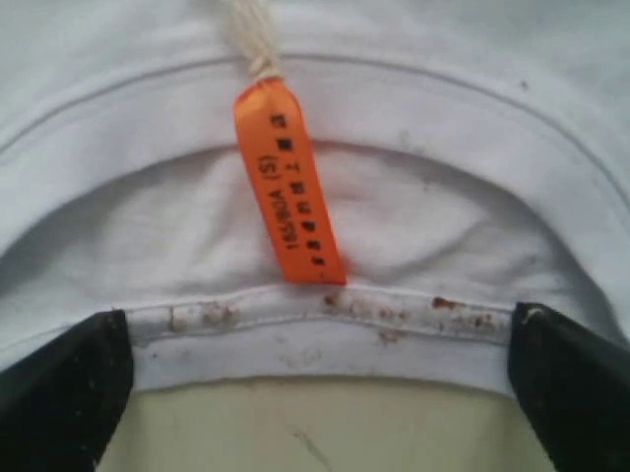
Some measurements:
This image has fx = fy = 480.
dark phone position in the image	Not in this picture
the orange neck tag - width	1.3 centimeters
